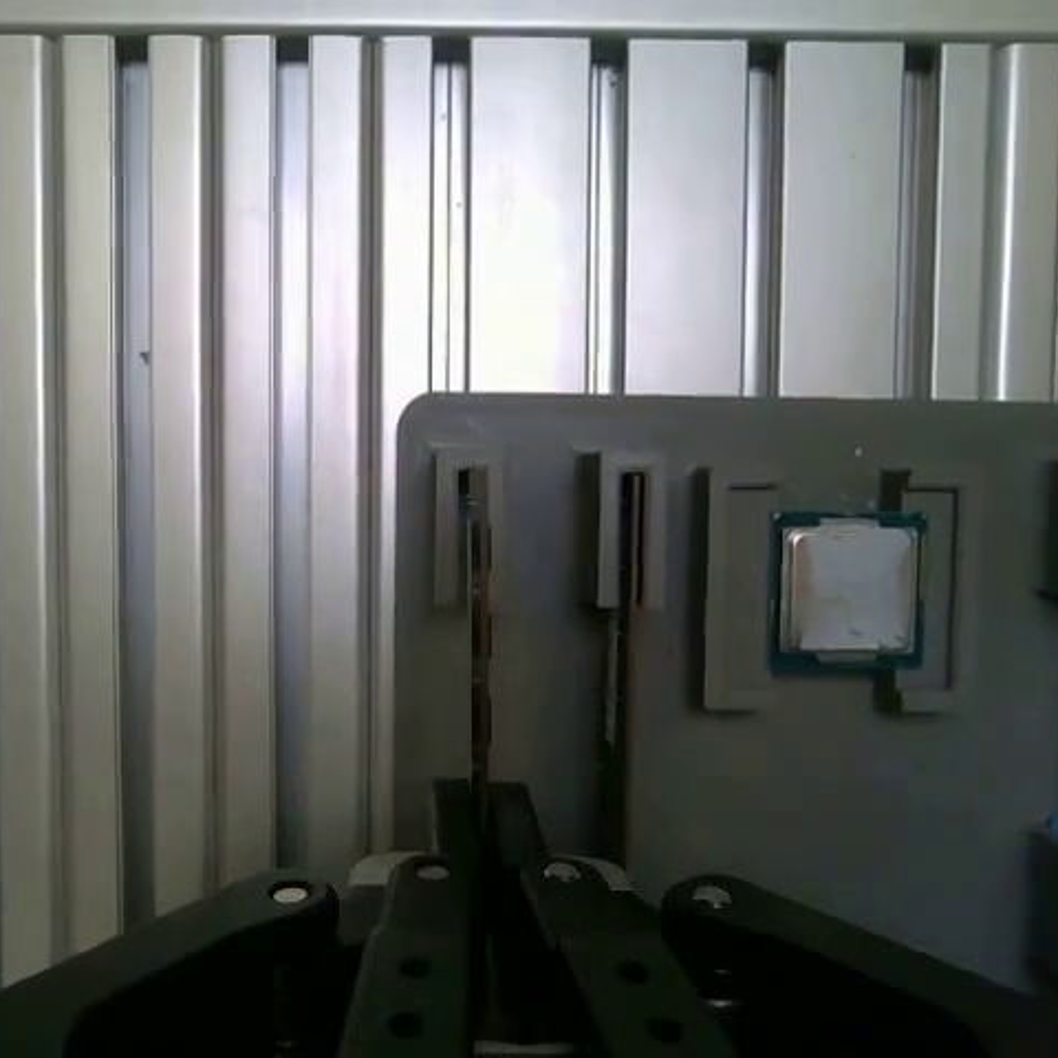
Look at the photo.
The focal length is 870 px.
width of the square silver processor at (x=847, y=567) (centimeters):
3.3
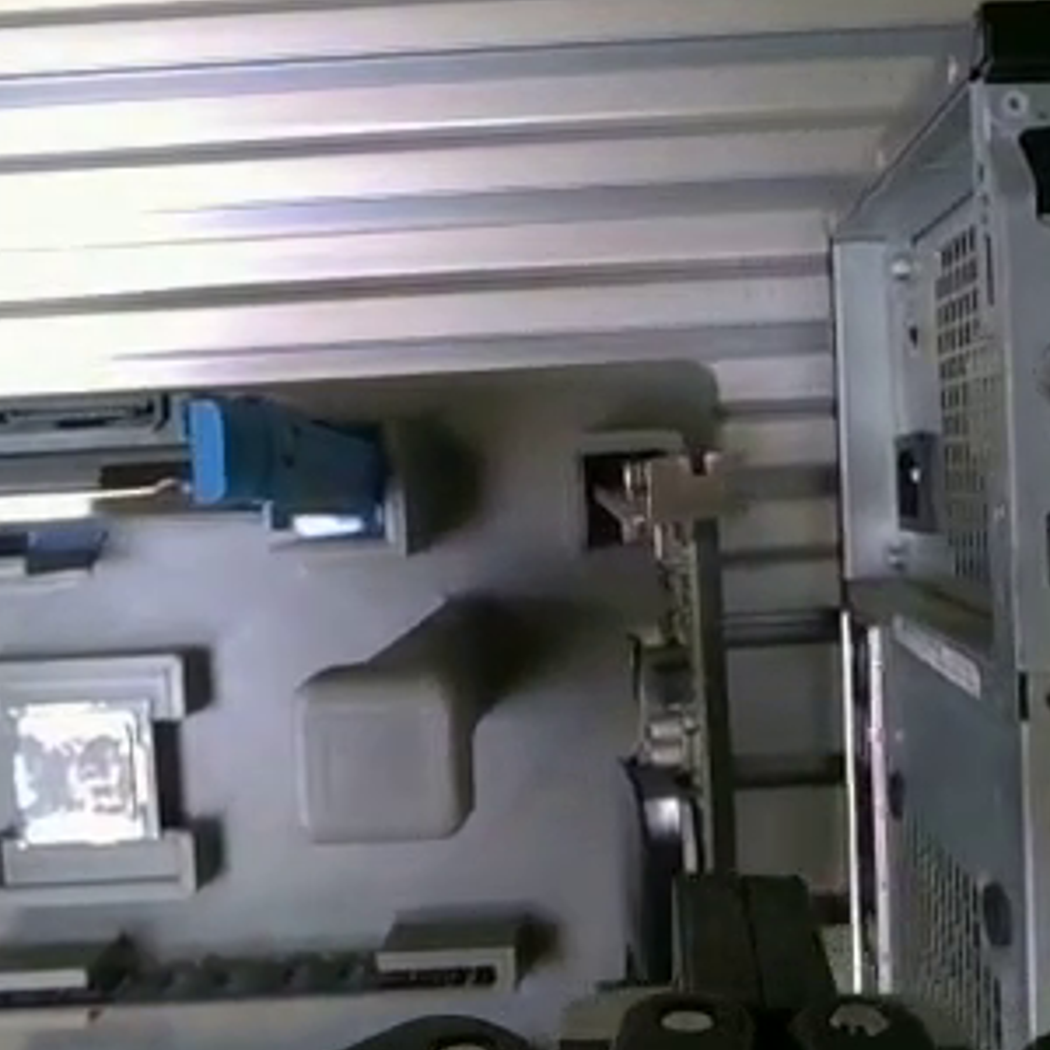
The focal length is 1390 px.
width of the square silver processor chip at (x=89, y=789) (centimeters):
3.7
